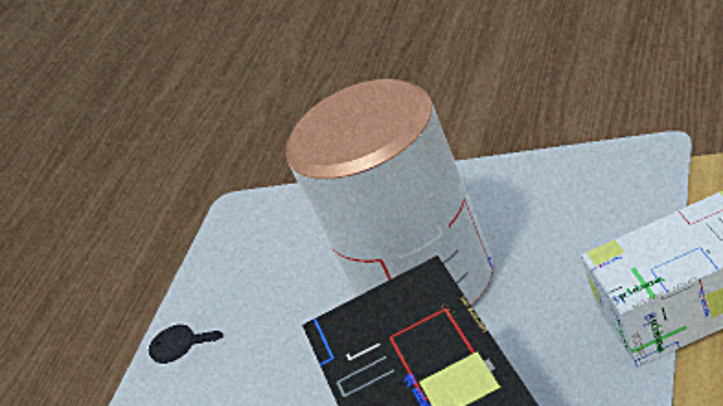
* **farther target (the spot at [352, 136], the key @ [177, 342]):** the key @ [177, 342]
* **the spot at [300, 78] camera distance:** 85.6 inches
* **the spot at [711, 285] depth:** 19.2 inches
* **dist the key @ [177, 342] to the spot at [398, 188]:** 7.3 inches
* **depth of the can @ [387, 186]:** 20.4 inches
